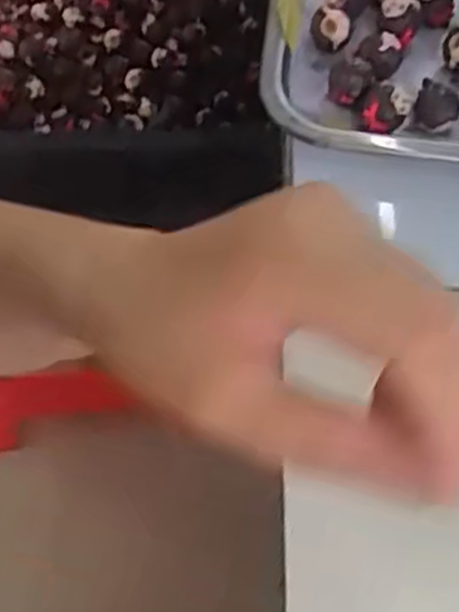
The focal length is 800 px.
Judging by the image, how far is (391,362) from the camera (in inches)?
6.98

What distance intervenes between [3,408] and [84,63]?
48.0cm

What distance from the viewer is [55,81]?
0.786 m

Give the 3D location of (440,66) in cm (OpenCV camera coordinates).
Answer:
(12.5, -14.0, 46.7)

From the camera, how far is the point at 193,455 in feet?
3.144

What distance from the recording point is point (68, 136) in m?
0.741

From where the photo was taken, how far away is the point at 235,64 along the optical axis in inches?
32.07

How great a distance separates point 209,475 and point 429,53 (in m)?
0.601

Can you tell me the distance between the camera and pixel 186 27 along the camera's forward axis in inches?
31.93

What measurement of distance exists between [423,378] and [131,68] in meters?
0.663

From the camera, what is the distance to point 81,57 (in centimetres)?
78.5

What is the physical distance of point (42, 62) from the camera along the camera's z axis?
2.570 ft

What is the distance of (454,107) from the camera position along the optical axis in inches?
16.82

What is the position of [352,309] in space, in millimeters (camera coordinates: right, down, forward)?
(28, 1, 178)

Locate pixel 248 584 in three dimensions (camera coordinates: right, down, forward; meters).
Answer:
(0.023, 0.318, 0.892)
